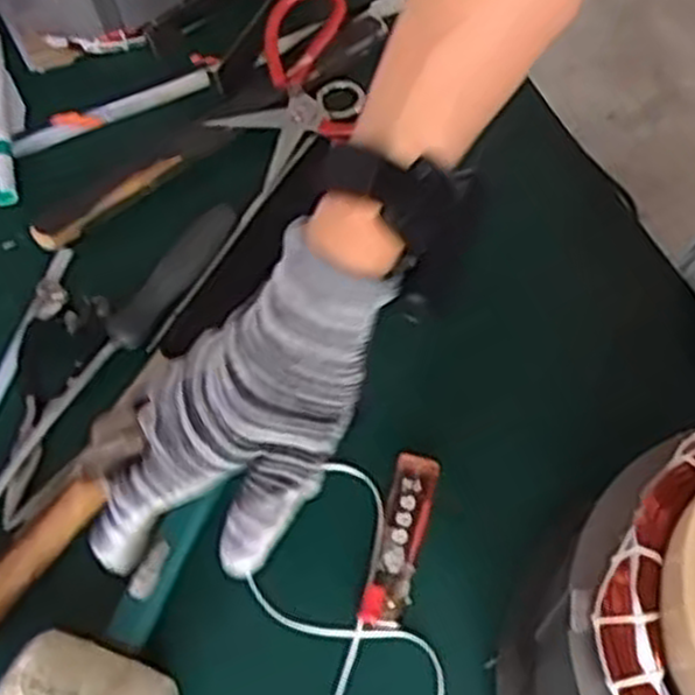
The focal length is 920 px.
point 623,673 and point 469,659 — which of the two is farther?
point 469,659

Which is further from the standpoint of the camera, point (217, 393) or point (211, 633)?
point (211, 633)

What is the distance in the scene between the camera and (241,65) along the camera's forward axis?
630 mm

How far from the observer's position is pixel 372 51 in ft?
2.017

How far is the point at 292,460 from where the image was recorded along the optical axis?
382 mm

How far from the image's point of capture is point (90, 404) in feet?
1.721

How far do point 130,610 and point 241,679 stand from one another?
63 millimetres

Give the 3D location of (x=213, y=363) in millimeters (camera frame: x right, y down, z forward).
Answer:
(-55, 6, 393)

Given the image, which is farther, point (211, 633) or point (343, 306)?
point (211, 633)

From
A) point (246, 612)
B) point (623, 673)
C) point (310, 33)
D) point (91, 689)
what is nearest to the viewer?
point (623, 673)

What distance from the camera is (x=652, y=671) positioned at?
304mm

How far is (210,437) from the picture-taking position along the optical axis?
15.08 inches

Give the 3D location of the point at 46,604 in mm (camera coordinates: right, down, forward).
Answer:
(-145, 123, 484)

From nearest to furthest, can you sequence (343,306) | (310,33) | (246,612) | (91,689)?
(343,306) → (91,689) → (246,612) → (310,33)

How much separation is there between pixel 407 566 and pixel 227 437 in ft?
0.493

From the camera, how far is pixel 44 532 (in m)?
0.488

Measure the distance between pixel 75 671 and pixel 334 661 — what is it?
12.0 centimetres

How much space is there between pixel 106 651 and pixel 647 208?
1256mm

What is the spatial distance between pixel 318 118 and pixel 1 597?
0.325 meters

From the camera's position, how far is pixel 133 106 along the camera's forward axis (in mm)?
613

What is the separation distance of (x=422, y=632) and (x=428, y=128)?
0.261m

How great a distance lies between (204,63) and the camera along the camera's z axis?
62.5 cm

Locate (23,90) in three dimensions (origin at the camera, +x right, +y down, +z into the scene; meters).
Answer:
(-0.212, -0.170, 0.614)
